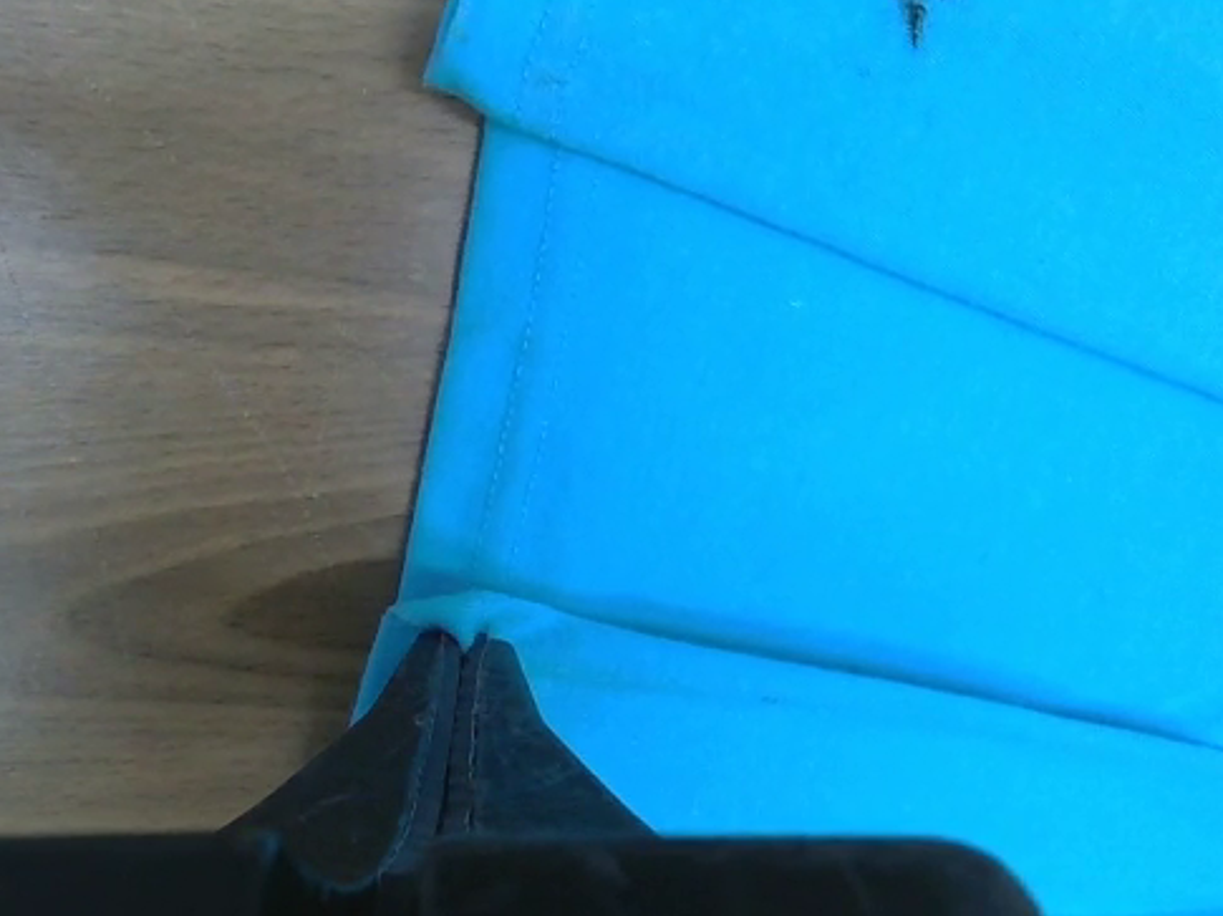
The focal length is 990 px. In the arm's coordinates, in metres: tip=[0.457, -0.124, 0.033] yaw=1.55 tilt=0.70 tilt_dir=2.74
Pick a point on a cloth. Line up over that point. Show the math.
Cloth: at (866, 475)
Going straight down, the gripper lands at: (446, 627)
Gap right in the picture ≈ 0.078 m
Gap up in the picture ≈ 0.021 m
Picture right, in the arm's axes = (cos(yaw), sin(yaw)) = (cos(1.55), sin(1.55)) = (0.021, 1.000)
Picture up, in the arm's axes = (-sin(yaw), cos(yaw)) = (-1.000, 0.021)
Move = gap right · picture right + gap up · picture up = 0.078 · (0.021, 1.000) + 0.021 · (-1.000, 0.021) = (-0.019, 0.078) m
New position = tip + move = (0.457, -0.124) + (-0.019, 0.078) = (0.438, -0.046) m
Length of the move = √((-0.019)² + 0.078²) = 0.080 m
Lined up already (within 0.02 m)? 0.080 ≥ 0.02, so no
